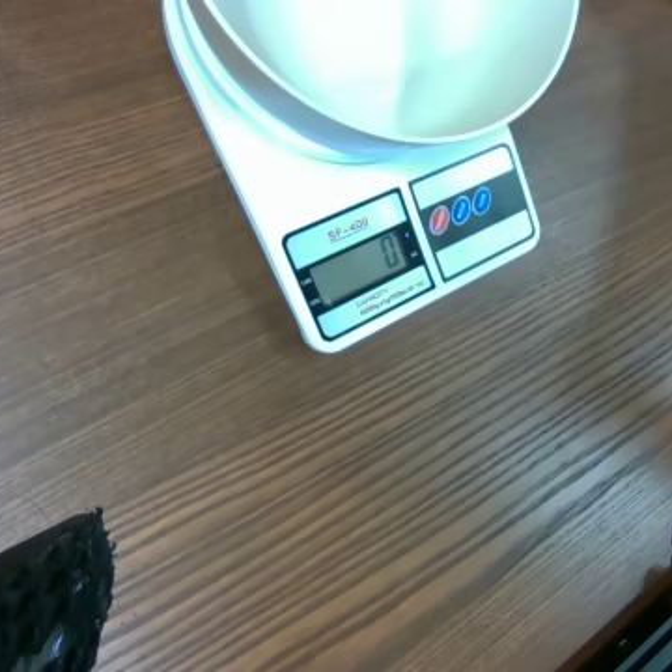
> I need to know whether the scale at (387, 226) is less than 0.52 m from the hand's fingertips.
yes
> am i left of the display at (370, 262)
no
> Tool tip moves 0.3 m along its heading. Still short of the display at (370, 262) afterwards?
no
